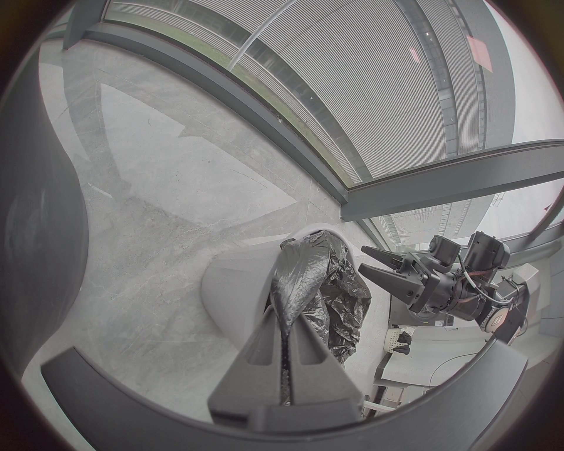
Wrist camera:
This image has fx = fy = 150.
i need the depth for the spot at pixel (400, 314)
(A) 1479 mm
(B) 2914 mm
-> (A) 1479 mm
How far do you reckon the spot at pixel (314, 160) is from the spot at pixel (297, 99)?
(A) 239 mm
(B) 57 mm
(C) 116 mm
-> (A) 239 mm
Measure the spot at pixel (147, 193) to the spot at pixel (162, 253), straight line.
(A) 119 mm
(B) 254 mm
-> (A) 119 mm
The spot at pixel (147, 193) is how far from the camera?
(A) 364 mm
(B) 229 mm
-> (B) 229 mm
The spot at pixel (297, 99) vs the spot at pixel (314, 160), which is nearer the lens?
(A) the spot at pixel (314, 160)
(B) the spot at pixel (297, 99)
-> (B) the spot at pixel (297, 99)
